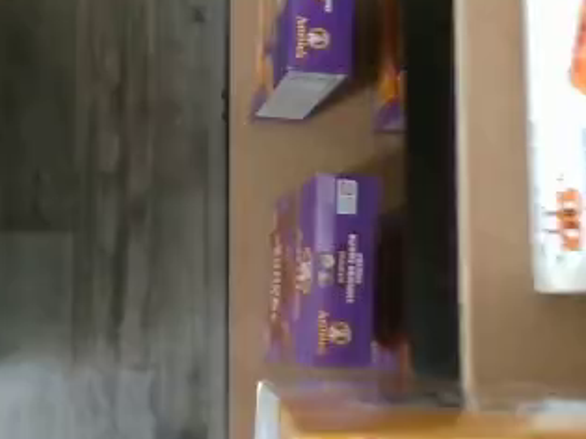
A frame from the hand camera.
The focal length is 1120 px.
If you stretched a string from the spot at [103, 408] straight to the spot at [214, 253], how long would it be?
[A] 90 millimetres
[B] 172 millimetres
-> [B] 172 millimetres
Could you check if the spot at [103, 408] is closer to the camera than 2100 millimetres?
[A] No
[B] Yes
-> [B] Yes
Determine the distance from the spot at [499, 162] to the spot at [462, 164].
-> 11 millimetres
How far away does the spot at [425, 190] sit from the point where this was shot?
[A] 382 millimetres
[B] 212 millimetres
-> [A] 382 millimetres
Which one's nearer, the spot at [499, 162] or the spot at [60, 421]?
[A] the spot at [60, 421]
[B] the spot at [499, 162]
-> [B] the spot at [499, 162]
